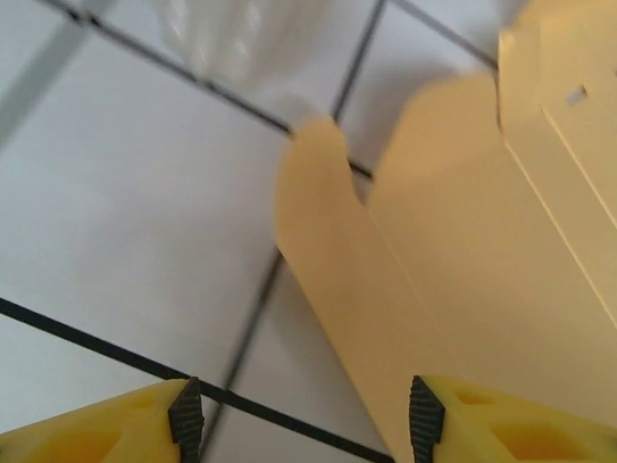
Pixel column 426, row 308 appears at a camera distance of 18 cm.
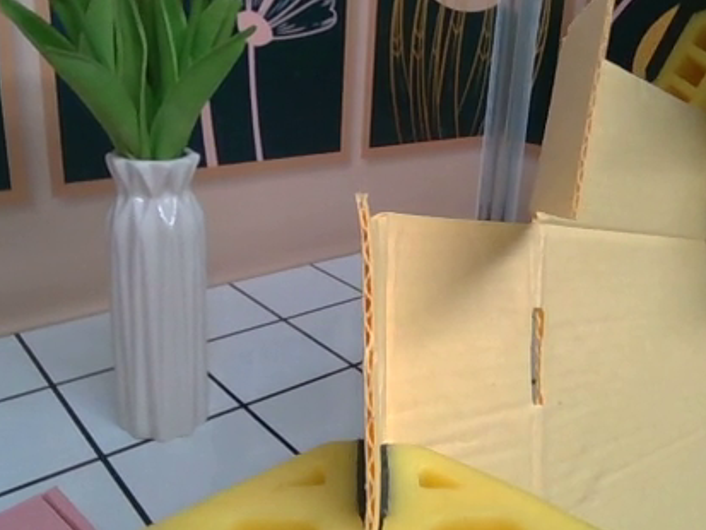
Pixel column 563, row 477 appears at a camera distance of 15 cm.
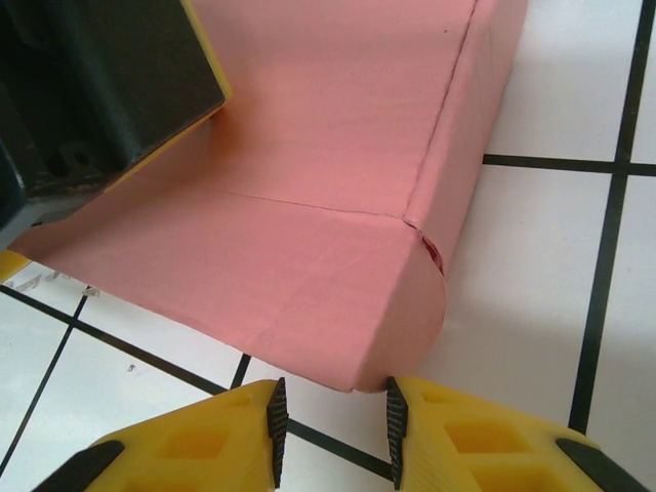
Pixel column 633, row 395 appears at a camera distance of 10 cm.
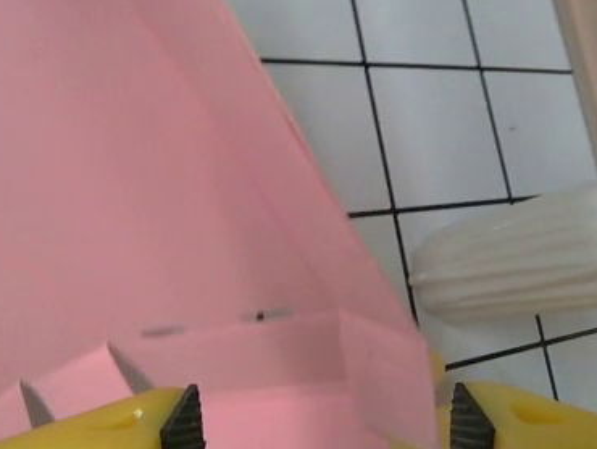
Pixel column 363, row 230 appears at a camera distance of 39 cm.
